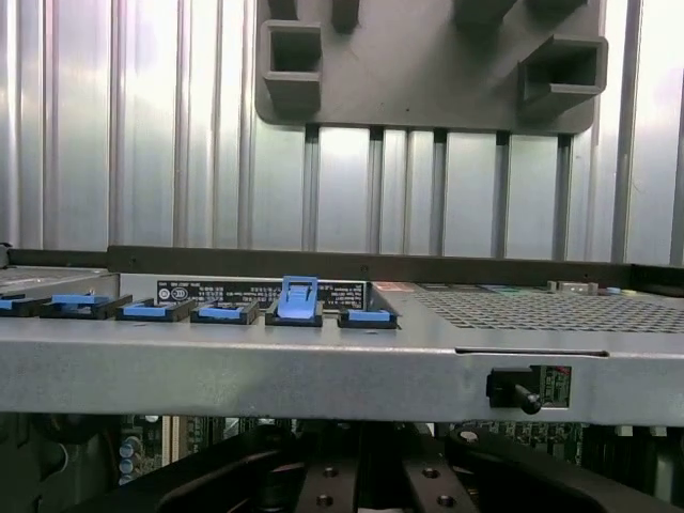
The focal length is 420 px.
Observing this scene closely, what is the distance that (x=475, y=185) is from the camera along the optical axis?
0.862 ft

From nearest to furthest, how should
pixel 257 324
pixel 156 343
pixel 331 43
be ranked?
pixel 156 343 < pixel 257 324 < pixel 331 43

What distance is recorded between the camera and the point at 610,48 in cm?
26.3

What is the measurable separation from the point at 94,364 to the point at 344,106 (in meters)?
0.21

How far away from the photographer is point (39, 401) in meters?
0.09

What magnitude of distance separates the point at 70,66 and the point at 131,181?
0.252 feet

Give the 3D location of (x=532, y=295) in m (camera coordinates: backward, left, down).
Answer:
(-0.209, -0.096, 0.017)

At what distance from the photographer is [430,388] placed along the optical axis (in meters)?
0.09

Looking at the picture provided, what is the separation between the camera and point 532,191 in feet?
0.87

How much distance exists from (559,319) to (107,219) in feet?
0.81

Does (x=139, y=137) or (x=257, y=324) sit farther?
(x=139, y=137)

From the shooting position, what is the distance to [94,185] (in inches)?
9.93

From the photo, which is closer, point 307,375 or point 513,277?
point 307,375

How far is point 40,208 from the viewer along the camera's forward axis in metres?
0.25

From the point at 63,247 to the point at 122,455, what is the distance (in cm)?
12.7

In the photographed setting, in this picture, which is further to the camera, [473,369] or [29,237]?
[29,237]

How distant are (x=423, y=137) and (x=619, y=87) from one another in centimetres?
13.1

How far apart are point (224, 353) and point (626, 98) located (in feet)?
0.98

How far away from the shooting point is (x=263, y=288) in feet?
0.80

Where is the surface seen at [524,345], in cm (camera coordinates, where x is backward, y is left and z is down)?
(-10.0, -4.4, 2.0)

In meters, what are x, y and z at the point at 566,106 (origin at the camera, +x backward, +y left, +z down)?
(-0.237, -0.128, -0.088)

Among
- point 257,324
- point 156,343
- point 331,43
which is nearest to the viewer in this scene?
point 156,343

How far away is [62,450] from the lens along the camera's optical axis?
0.653ft
